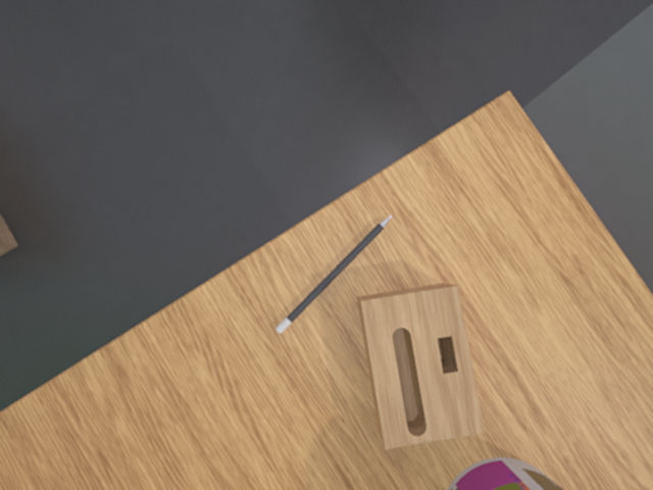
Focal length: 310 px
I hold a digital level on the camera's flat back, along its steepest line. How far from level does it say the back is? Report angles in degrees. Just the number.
4
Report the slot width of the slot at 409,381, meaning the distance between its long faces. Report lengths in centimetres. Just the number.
1.5
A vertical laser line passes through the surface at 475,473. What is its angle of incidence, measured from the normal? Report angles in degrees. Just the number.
86
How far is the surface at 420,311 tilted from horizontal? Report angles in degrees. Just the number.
0
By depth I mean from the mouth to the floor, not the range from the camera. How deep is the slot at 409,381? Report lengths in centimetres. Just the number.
2.4
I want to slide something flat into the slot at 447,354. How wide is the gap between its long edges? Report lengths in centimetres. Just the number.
1.2
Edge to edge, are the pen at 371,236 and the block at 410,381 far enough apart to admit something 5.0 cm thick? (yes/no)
No
